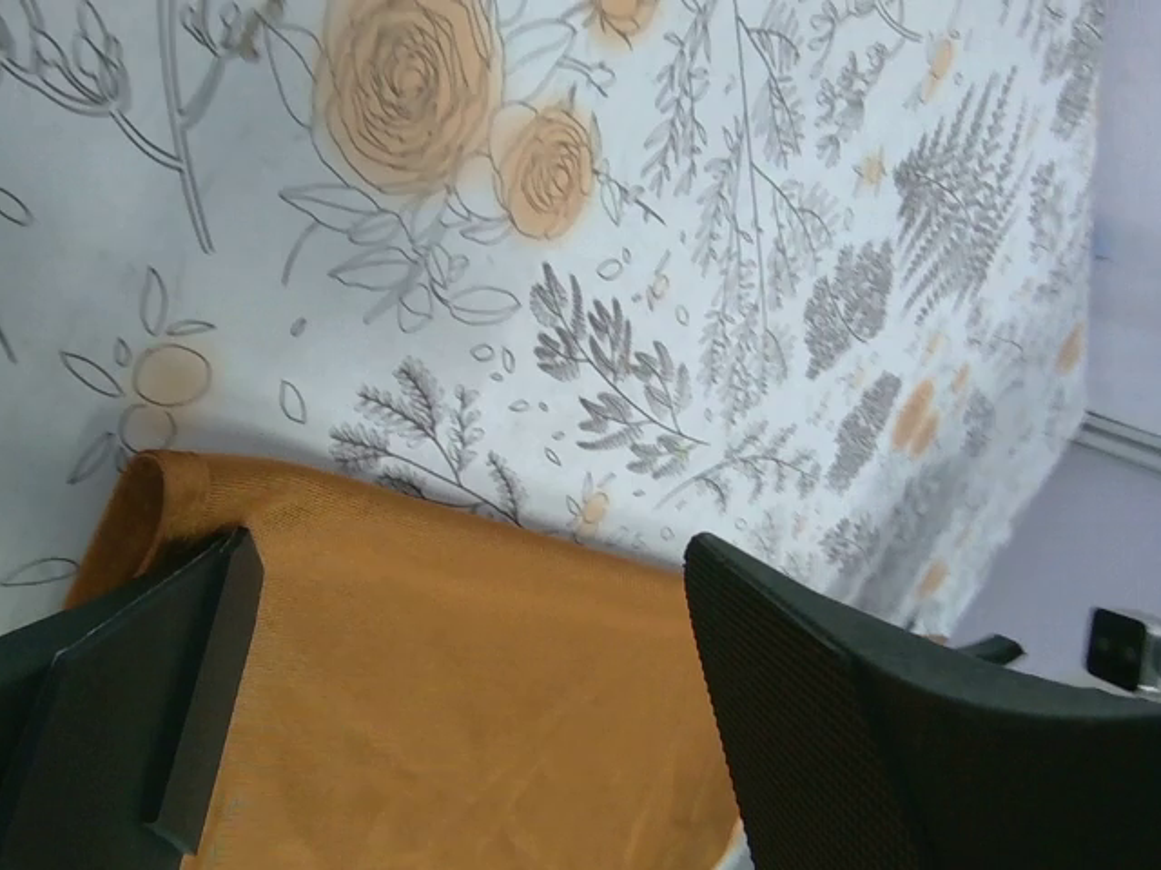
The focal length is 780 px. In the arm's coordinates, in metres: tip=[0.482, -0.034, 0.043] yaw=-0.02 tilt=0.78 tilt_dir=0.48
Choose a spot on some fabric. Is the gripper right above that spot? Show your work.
Fabric: at (603, 267)
Spot straight below the gripper: (379, 480)
Error right in the picture: about 0.067 m
Error up in the picture: about 0.033 m
Picture right, in the arm's axes = (cos(yaw), sin(yaw)) = (cos(-0.02), sin(-0.02)) = (1.000, -0.020)
Picture up, in the arm's axes = (-sin(yaw), cos(yaw)) = (0.020, 1.000)
Move = error right * picture right + error up * picture up = 0.067 * (1.000, -0.020) + 0.033 * (0.020, 1.000) = (0.068, 0.032) m
Goal = tip + move = (0.482, -0.034) + (0.068, 0.032) = (0.550, -0.002) m
Length of the move = sqrt(0.068^2 + 0.032^2) = 0.075 m
Lined up (within 0.02 m)? 0.075 >= 0.02, so no
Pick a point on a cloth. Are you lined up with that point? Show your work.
Cloth: at (474, 729)
Spot straight below the gripper: (379, 480)
Error right in the picture: about 0.028 m
Error up in the picture: about -0.101 m
Picture right, in the arm's axes = (cos(yaw), sin(yaw)) = (cos(-0.02), sin(-0.02)) = (1.000, -0.020)
Picture up, in the arm's axes = (-sin(yaw), cos(yaw)) = (0.020, 1.000)
Move = error right * picture right + error up * picture up = 0.028 * (1.000, -0.020) + (-0.101) * (0.020, 1.000) = (0.026, -0.102) m
Goal = tip + move = (0.482, -0.034) + (0.026, -0.102) = (0.508, -0.136) m
Length of the move = sqrt(0.026^2 + (-0.102)^2) = 0.105 m
Lined up (within 0.02 m)? 0.105 >= 0.02, so no
